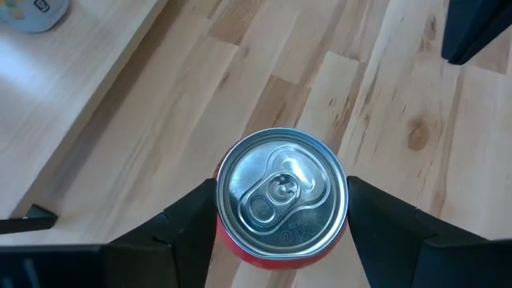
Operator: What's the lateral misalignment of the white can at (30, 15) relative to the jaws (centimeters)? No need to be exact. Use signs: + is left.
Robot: 19
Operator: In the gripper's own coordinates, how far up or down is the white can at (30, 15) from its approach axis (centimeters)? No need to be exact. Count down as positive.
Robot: -8
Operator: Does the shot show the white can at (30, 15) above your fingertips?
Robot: yes
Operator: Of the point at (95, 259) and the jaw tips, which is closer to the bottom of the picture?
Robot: the point at (95, 259)
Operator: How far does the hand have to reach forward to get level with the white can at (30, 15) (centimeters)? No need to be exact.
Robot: 13
